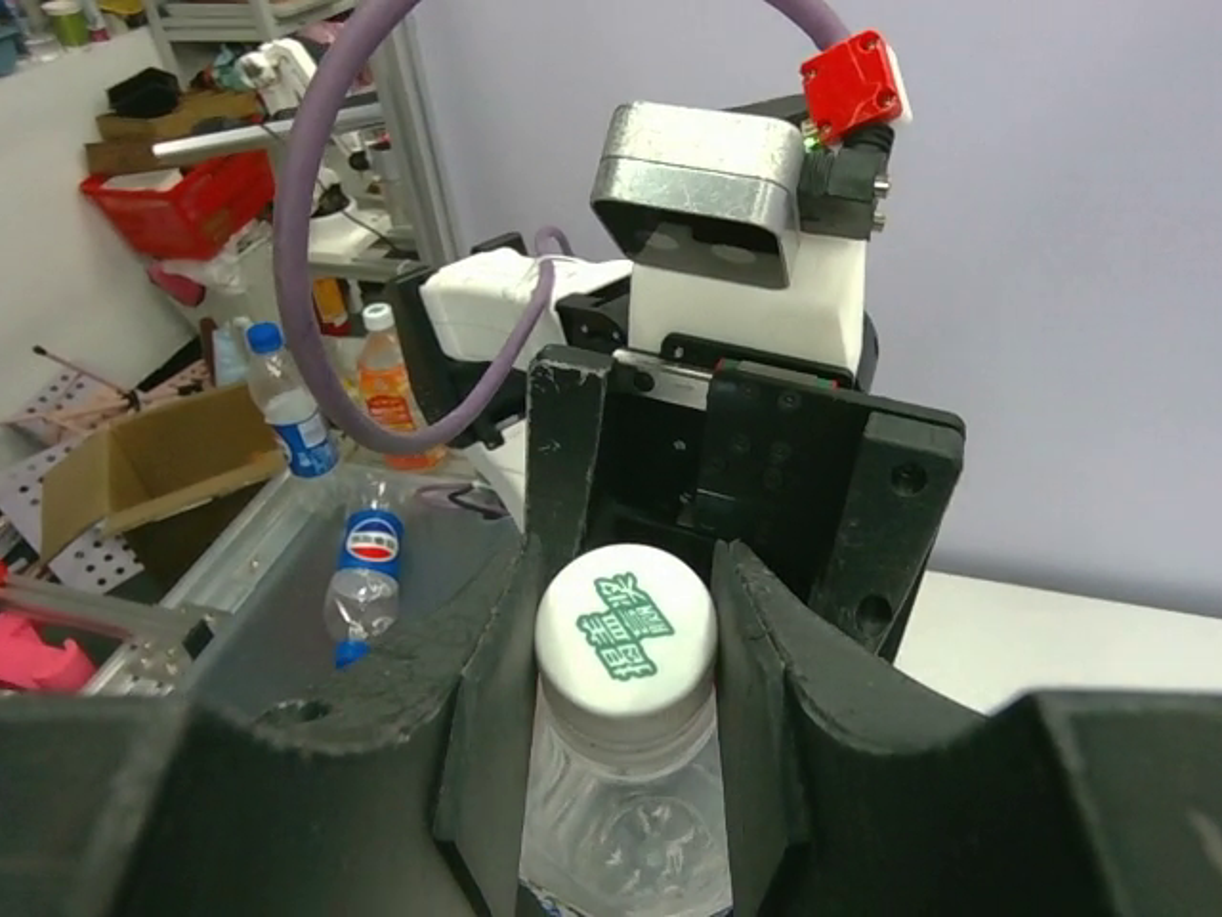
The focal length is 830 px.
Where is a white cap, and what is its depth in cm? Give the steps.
Pixel: (623, 612)
Edge pixels: (625, 545), (625, 755)
Size in pixels = 755 − 545 = 210 px
True size ≈ 3.3 cm
Depth = focal length × true size ÷ size in pixels = 830 × 3.3 ÷ 210 = 13.0 cm
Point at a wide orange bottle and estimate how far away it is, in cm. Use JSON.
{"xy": [382, 371], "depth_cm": 93.3}
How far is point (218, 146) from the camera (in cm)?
85.4
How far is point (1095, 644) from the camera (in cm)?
75.3
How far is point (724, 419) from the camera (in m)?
0.207
